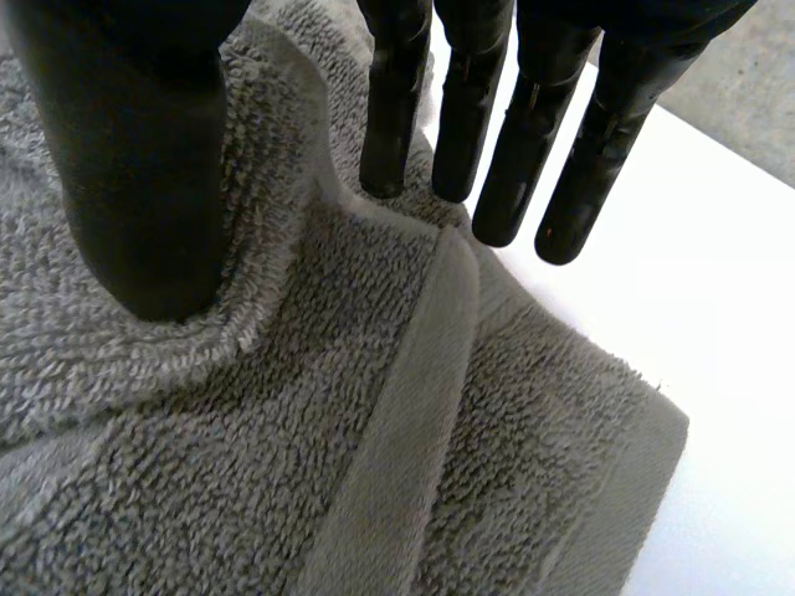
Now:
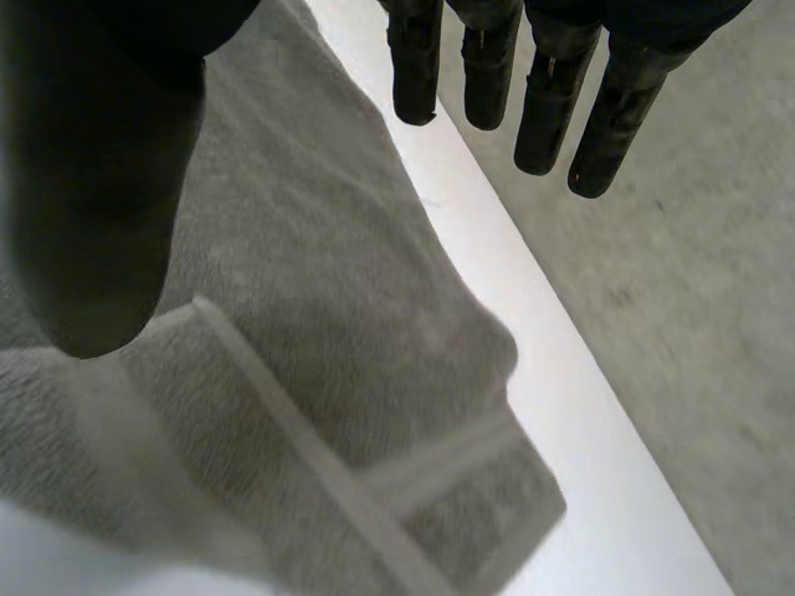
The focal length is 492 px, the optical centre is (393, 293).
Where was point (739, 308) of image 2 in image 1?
out of view
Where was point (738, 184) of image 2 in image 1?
out of view
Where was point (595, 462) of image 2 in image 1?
out of view
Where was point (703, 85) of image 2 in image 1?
out of view
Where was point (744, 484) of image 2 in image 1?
out of view
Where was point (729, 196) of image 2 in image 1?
out of view
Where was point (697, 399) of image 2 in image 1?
out of view
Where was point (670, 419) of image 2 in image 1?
out of view
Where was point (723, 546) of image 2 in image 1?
out of view
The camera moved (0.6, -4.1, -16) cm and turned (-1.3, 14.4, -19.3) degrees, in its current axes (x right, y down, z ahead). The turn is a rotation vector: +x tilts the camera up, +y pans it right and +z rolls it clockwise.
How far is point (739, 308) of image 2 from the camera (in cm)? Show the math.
In image 1: out of view, so can't triangulate
Estimated depth ≈ 55.2 cm
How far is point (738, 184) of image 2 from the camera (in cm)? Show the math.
In image 1: out of view, so can't triangulate
Estimated depth ≈ 53.9 cm
